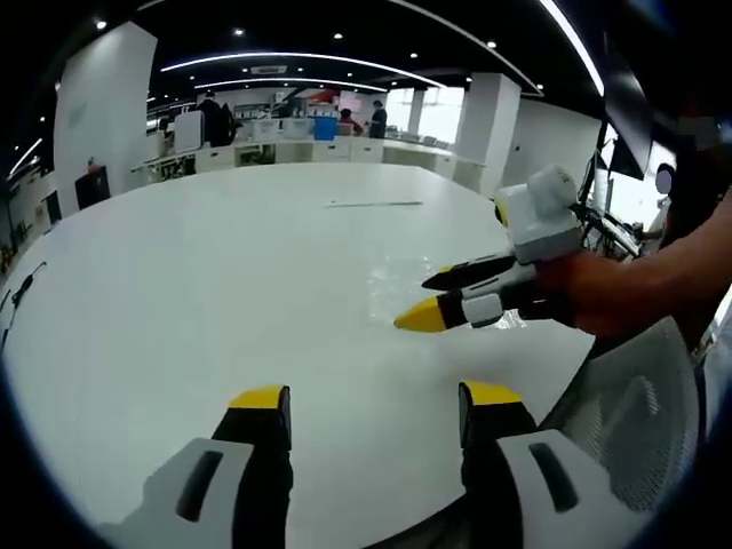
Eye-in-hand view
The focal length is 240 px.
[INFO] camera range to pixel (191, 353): 0.19 metres
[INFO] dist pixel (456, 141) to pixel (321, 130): 2.99 metres
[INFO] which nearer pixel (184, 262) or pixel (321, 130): pixel (184, 262)
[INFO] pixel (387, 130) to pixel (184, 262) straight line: 5.01 metres
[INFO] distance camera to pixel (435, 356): 0.25 metres
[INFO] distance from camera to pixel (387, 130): 4.32 metres
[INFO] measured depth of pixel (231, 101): 3.74 metres
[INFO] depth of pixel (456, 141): 3.82 metres
